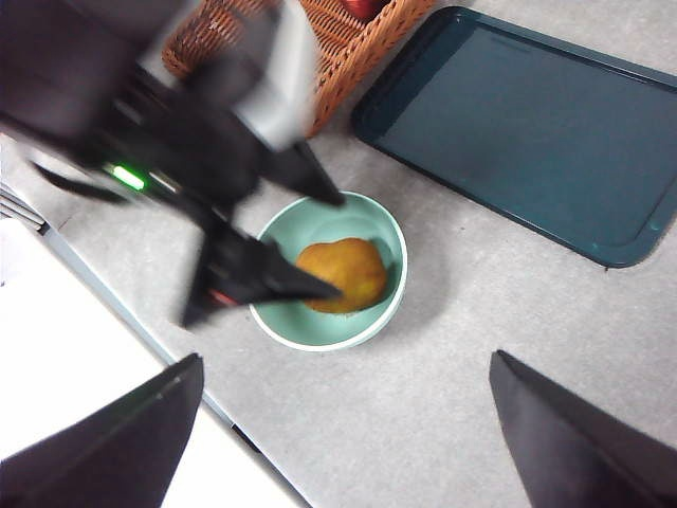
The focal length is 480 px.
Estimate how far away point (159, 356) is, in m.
0.410
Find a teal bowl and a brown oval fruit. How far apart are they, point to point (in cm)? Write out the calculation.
Teal bowl: at (277, 324), depth ~ 34.3 cm
Brown oval fruit: at (341, 274), depth ~ 33.4 cm
Difference across the image ~ 5.8 cm
Depth difference = 34.3 - 33.4 = 0.9 cm
Total distance = sqrt(difference across the image**2 + depth difference**2) = sqrt(5.8**2 + 0.9**2) = 5.9 cm
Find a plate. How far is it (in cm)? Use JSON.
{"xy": [530, 127], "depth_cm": 39.1}
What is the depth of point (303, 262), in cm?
35.0
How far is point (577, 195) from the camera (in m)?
0.358
